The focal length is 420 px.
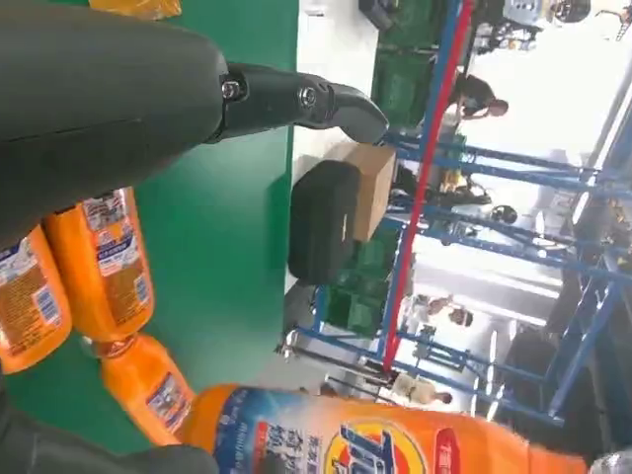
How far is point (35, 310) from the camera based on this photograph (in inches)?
12.29

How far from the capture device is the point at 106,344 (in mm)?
419

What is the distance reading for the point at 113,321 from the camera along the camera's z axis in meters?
0.392

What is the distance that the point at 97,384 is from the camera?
0.476 m

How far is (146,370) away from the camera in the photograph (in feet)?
1.480

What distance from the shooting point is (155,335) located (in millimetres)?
569

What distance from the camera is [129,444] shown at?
56.8 cm

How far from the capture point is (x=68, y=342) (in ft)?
1.381

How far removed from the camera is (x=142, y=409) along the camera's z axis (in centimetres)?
45.2
